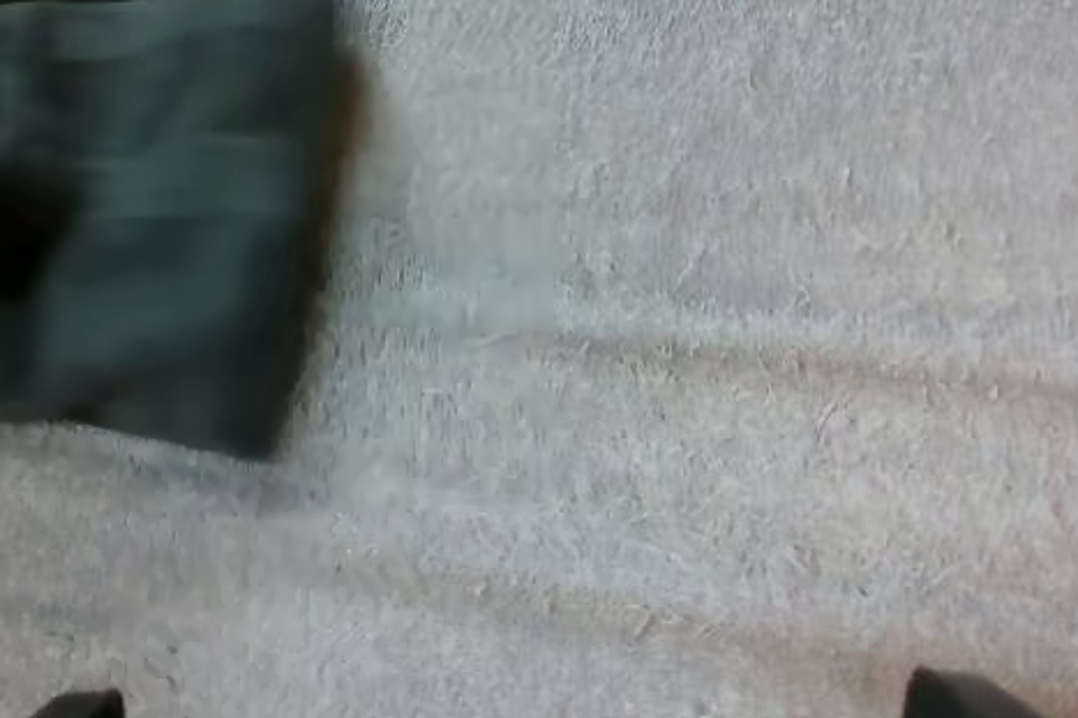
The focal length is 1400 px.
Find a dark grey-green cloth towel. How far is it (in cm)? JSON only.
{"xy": [167, 114], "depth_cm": 43.4}
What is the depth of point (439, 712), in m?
0.376
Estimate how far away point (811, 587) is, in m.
0.346
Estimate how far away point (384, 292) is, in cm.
41.1
